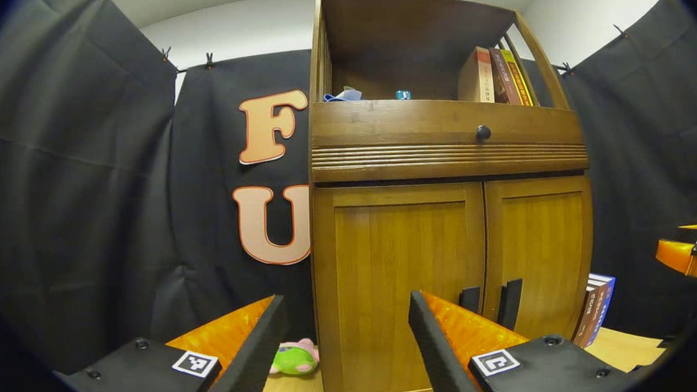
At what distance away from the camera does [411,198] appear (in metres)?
0.41

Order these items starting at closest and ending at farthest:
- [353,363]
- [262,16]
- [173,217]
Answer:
[353,363], [173,217], [262,16]

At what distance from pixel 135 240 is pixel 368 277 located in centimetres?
75.0

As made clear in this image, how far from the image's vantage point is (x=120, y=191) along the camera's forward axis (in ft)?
1.95

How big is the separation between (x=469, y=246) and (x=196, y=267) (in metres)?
0.93

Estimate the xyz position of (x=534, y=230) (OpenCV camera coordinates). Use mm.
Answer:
(347, 80, 401)

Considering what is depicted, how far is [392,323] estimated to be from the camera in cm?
39.3

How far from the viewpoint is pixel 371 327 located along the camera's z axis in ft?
1.29

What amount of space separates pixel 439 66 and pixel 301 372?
125.6 cm

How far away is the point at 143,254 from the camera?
65.3 cm

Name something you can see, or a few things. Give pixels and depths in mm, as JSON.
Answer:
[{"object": "green plush toy", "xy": [295, 357], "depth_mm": 616}, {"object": "wooden shoe cabinet", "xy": [449, 141], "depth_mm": 410}, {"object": "dark knob", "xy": [483, 133], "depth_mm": 395}]

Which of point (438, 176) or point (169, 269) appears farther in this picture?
point (169, 269)

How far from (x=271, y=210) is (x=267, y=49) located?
3.125 ft

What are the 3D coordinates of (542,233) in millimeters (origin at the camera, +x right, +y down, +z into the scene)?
(370, 89, 400)

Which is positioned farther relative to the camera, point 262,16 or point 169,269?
point 262,16

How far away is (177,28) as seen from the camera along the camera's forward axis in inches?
56.62

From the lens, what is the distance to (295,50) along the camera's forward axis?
106.1cm

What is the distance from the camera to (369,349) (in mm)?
389
